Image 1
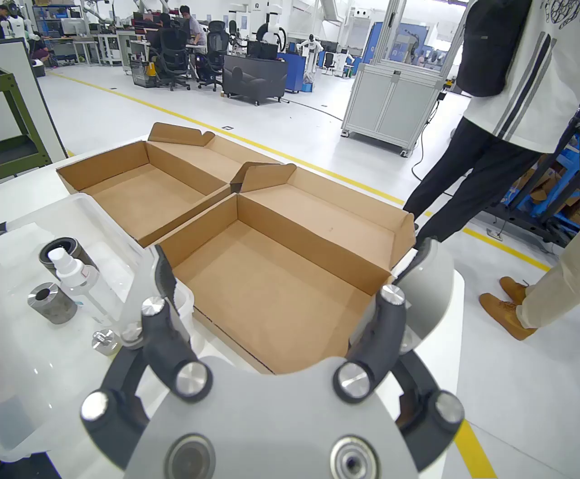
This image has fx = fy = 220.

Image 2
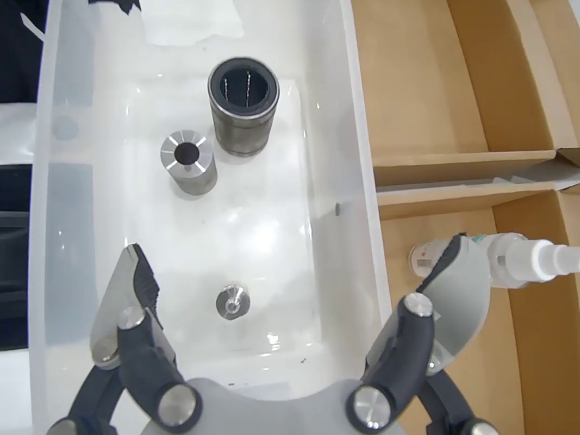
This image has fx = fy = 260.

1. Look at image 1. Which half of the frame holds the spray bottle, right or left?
left
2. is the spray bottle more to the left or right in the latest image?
right
